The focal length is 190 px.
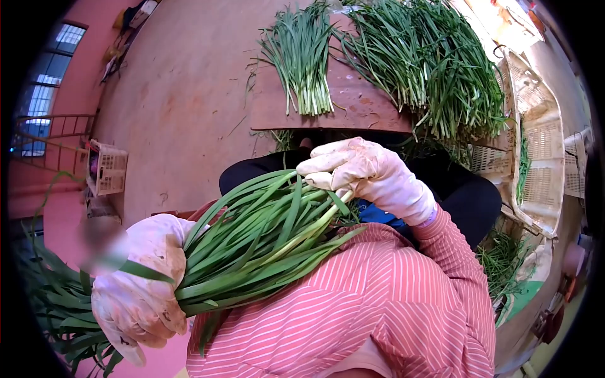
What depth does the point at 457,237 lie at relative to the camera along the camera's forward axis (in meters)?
0.22

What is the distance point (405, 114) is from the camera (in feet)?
1.31

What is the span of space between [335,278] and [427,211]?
5.59 inches

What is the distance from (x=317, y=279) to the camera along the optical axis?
0.670 feet

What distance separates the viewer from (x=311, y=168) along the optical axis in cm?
23.6

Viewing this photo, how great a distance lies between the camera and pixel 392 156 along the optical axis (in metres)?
0.20

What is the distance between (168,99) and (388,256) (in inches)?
65.14

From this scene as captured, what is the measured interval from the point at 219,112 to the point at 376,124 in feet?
2.92

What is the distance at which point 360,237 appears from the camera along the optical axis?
348 millimetres

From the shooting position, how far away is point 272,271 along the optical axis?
0.16 m

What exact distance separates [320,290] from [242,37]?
1.39 meters

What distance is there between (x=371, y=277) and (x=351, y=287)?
1.11 inches

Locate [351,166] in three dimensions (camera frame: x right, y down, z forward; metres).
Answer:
(0.050, -0.027, 0.205)

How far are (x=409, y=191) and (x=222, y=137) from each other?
0.98m

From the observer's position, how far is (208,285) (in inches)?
4.69

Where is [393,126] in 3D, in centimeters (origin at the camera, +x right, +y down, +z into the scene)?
(21.6, -15.8, 41.5)

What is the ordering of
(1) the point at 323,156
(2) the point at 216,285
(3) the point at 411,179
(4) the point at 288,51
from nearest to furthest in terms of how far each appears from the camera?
1. (2) the point at 216,285
2. (3) the point at 411,179
3. (1) the point at 323,156
4. (4) the point at 288,51

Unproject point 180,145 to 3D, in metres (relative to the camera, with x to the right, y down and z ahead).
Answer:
(-0.807, -0.300, 1.037)

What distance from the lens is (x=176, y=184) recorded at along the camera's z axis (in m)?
1.07

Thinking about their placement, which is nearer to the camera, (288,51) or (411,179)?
(411,179)

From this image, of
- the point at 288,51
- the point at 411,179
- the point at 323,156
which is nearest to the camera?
the point at 411,179
